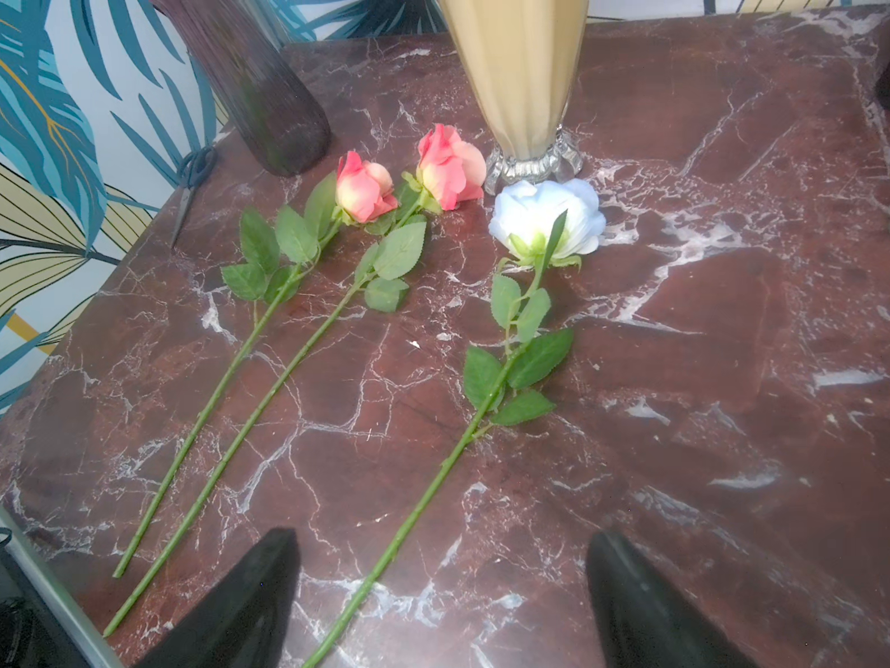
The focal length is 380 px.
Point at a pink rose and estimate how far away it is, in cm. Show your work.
Position in the image: (450, 171)
Edge pixels: (425, 187), (475, 147)
Size in pixels = sqrt((475 - 425)^2 + (187 - 147)^2) = 64 px
Actual size: about 5.7 cm
Distance = focal length * actual size / size in pixels = 380 * 5.7 / 64 = 33.8 cm
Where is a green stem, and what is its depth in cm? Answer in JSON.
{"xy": [297, 276], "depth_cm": 38.2}
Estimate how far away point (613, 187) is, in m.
0.34
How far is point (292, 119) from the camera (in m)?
0.44
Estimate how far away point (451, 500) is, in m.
0.27
